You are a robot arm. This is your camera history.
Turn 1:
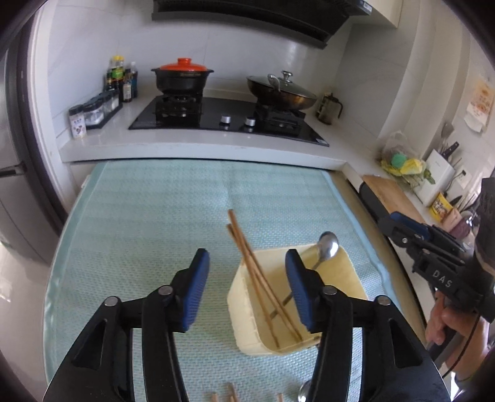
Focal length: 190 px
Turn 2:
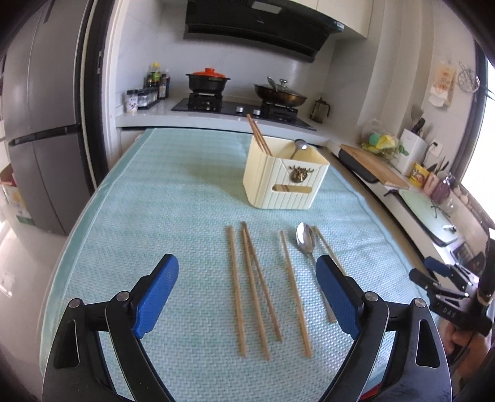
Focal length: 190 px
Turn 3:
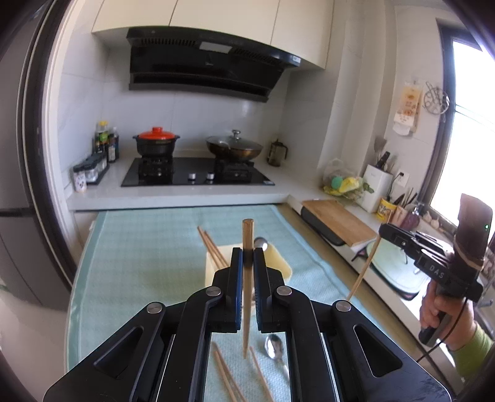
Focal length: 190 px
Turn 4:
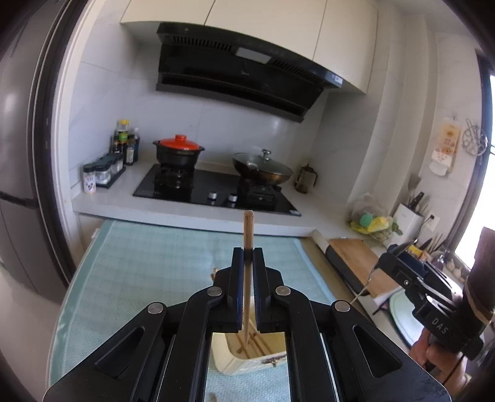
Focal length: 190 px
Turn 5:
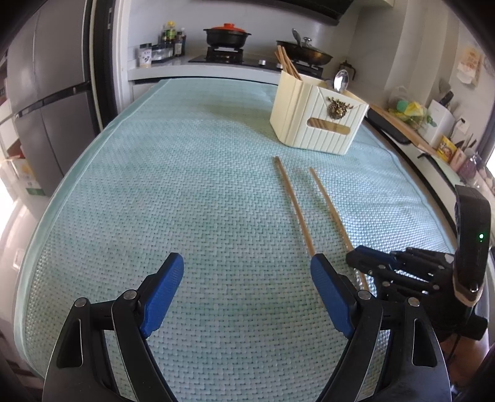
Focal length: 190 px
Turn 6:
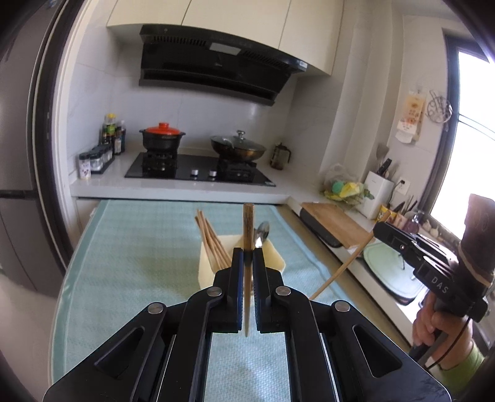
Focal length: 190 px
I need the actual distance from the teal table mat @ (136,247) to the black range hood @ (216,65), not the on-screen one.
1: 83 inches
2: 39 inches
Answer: 2
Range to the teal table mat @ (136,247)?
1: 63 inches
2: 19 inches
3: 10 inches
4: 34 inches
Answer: 2
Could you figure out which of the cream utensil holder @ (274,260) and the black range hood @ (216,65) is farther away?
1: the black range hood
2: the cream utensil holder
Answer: 1
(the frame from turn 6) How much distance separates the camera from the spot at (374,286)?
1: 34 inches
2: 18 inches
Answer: 2
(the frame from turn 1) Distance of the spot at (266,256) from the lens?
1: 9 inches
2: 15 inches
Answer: 1
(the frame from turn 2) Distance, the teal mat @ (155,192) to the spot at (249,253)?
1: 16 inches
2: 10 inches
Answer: 2
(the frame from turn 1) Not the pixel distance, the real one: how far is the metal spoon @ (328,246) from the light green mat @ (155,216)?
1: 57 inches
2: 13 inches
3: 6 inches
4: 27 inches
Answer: 2
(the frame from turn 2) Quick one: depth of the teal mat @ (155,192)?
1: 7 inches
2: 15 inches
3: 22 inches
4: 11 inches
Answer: 2
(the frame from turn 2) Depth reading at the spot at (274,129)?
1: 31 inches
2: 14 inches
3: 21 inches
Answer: 1
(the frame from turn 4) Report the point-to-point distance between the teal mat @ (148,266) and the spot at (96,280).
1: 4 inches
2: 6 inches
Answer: 2
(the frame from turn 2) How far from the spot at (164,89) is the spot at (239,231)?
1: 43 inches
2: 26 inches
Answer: 1
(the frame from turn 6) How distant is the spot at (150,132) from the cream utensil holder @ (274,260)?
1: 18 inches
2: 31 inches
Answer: 2
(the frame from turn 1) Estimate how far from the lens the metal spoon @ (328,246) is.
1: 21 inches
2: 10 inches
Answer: 2
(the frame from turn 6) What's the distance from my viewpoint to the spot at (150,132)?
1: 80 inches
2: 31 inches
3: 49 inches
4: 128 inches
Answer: 2
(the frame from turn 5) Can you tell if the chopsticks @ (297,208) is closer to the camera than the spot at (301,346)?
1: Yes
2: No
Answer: 2
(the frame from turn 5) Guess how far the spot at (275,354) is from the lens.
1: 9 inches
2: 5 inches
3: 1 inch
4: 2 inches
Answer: 2
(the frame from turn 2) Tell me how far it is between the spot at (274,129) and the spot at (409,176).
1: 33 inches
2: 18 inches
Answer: 1
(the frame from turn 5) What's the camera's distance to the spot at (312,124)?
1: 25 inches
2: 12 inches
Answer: 2
